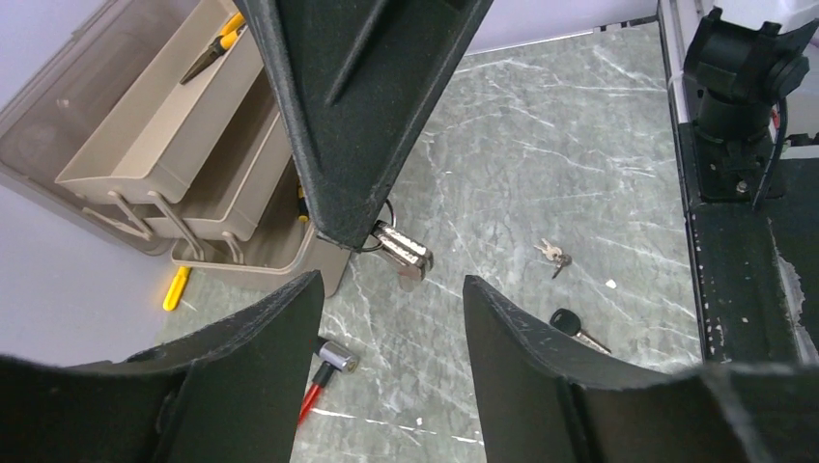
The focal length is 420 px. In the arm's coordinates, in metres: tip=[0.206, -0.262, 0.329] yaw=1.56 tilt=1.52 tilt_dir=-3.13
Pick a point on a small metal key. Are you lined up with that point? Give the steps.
Small metal key: at (402, 251)
Spot straight below the gripper: (391, 283)
Error right in the image ≈ 0.018 m
Error up in the image ≈ -0.012 m (measured parallel to the ground, though from here the point appears above the landing spot)
Image right, in the arm's axes = (cos(yaw), sin(yaw)) = (cos(1.56), sin(1.56)) = (0.011, 1.000)
Image up, in the arm's axes = (-sin(yaw), cos(yaw)) = (-1.000, 0.011)
Move = error right * image right + error up * image up = 0.018 * (0.011, 1.000) + (-0.012) * (-1.000, 0.011) = (0.012, 0.018) m
New position = tip + move = (0.206, -0.262) + (0.012, 0.018) = (0.218, -0.244) m
Length of the move = sqrt(0.012^2 + 0.018^2) = 0.022 m
Lined up (within 0.02 m)? 0.022 >= 0.02, so no
